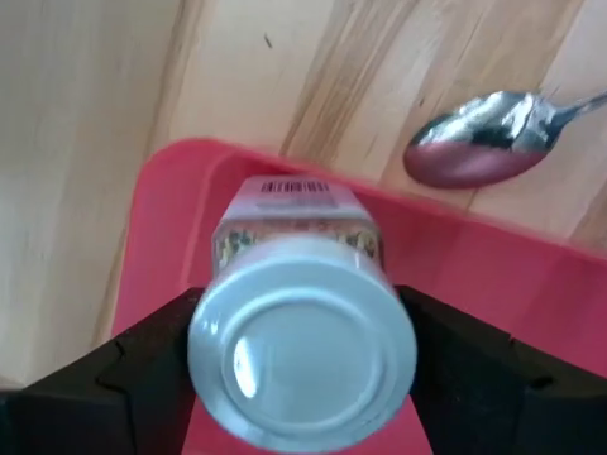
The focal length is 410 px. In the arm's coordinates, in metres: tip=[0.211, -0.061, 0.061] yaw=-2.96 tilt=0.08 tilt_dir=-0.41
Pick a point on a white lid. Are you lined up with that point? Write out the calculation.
White lid: pixel (232, 378)
Spot straight below the gripper: (299, 302)
Error right in the picture ≈ -0.014 m
Error up in the picture ≈ 0.000 m
Picture right, in the arm's axes = (cos(yaw), sin(yaw)) = (cos(-2.96), sin(-2.96)) = (-0.984, -0.181)
Picture up, in the arm's axes = (-sin(yaw), cos(yaw)) = (0.181, -0.984)
Move = error right · picture right + error up · picture up = -0.014 · (-0.984, -0.181) + 0.000 · (0.181, -0.984) = (0.014, 0.003) m
New position = tip + move = (0.211, -0.061) + (0.014, 0.003) = (0.225, -0.058) m
Length of the move = √(0.014² + 0.003²) = 0.014 m
Lined up (within 0.02 m)? 0.014 < 0.02, so yes
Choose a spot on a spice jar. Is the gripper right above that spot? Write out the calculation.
Spice jar: pixel (299, 253)
Spot straight below the gripper: (299, 302)
Error right in the picture ≈ -0.002 m
Error up in the picture ≈ 0.024 m
Picture right, in the arm's axes = (cos(yaw), sin(yaw)) = (cos(-2.96), sin(-2.96)) = (-0.984, -0.181)
Picture up, in the arm's axes = (-sin(yaw), cos(yaw)) = (0.181, -0.984)
Move = error right · picture right + error up · picture up = -0.002 · (-0.984, -0.181) + 0.024 · (0.181, -0.984) = (0.006, -0.023) m
New position = tip + move = (0.211, -0.061) + (0.006, -0.023) = (0.217, -0.084) m
Length of the move = √(0.006² + (-0.023)²) = 0.024 m
Lined up (within 0.02 m)? 0.024 ≥ 0.02, so no
